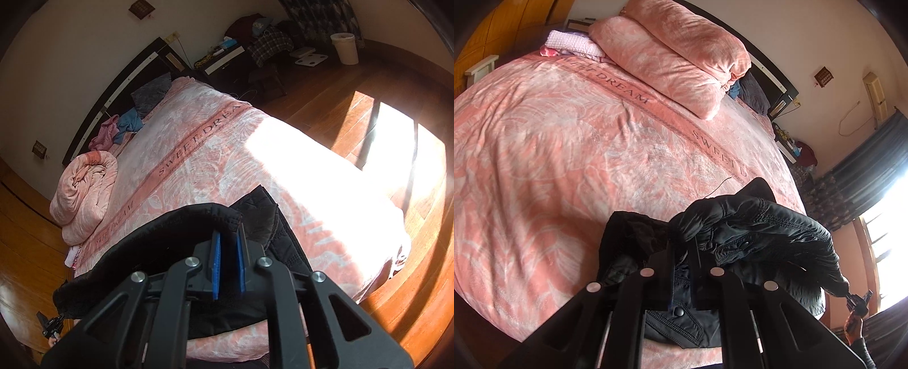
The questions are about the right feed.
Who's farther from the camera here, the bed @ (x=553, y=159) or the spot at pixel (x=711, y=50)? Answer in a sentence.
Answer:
The spot at pixel (x=711, y=50) sits farther back.
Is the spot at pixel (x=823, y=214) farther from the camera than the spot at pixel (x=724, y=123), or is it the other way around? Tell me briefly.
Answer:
Probably the spot at pixel (x=823, y=214).
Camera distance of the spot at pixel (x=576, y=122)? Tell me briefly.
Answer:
29.9 cm.
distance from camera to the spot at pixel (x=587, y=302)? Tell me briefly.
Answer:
Maybe 5.3 cm.
